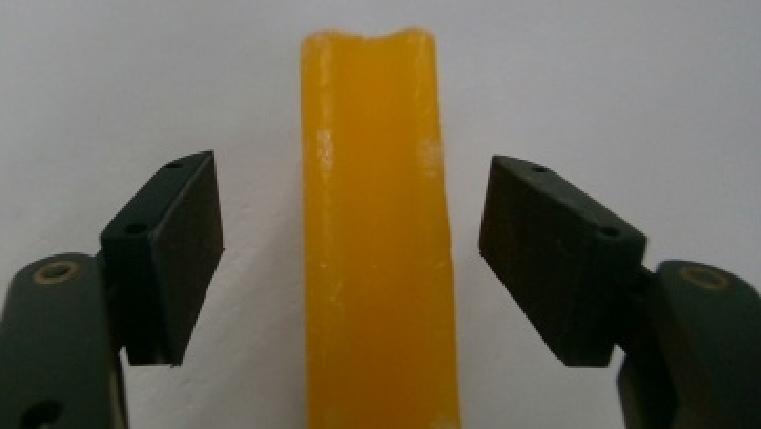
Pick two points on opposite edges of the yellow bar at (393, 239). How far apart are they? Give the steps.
Actual span: about 2.9 cm
Edges: (306, 243), (449, 238)
Apparent span = sqrt((449 - 306)^2 + (243 - 238)^2) = 143 px
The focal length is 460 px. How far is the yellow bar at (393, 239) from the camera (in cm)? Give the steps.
Depth = focal length * actual span / apparent span = 460 * 2.9 / 143 = 9.3 cm
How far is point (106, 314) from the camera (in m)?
0.065
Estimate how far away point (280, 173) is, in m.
0.161
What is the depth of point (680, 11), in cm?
17.3
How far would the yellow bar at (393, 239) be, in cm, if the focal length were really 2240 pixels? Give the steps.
Depth = focal length * actual span / apparent span = 2240 * 2.9 / 143 = 45.4 cm
